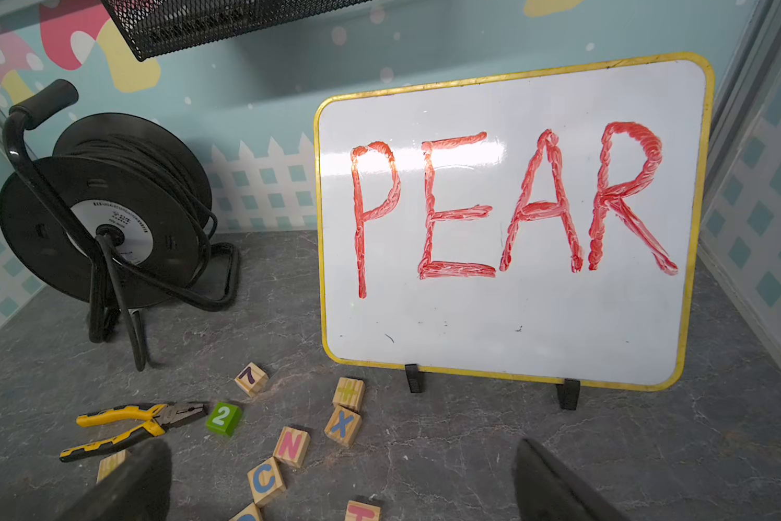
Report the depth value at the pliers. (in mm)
428
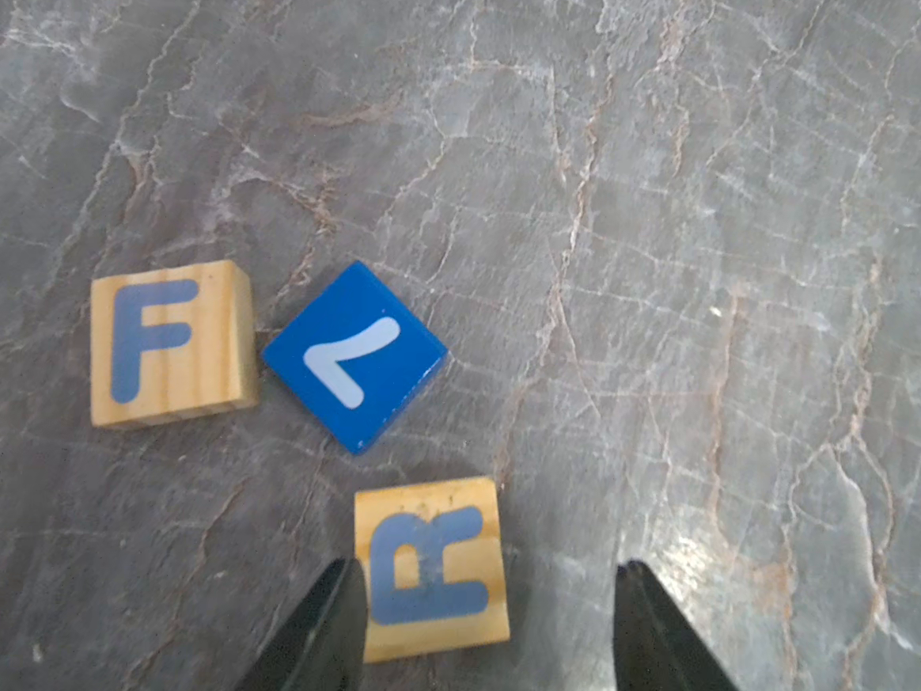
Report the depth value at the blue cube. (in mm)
117
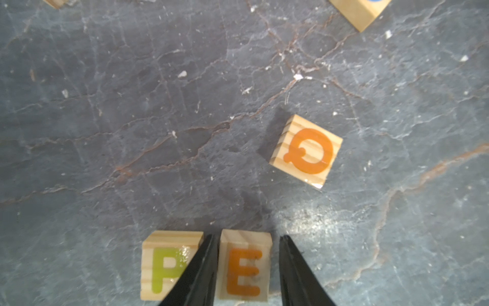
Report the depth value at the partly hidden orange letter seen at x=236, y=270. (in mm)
93
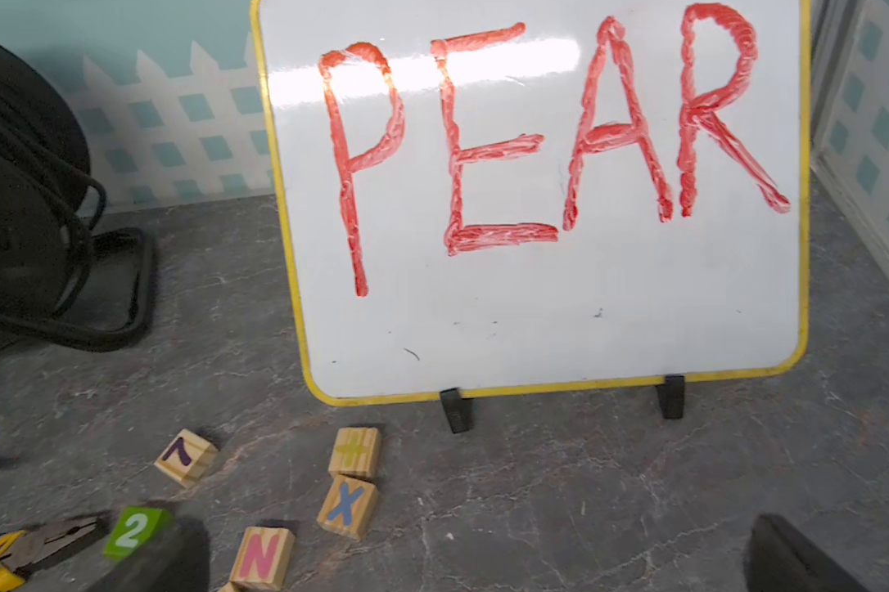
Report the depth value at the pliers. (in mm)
369
